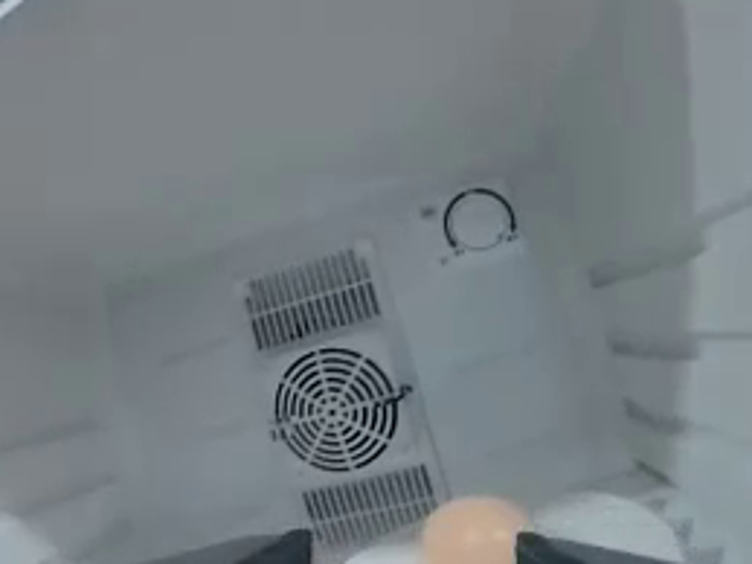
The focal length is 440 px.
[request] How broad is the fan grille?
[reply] 0.083 metres
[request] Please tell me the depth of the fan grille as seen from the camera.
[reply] 0.275 metres
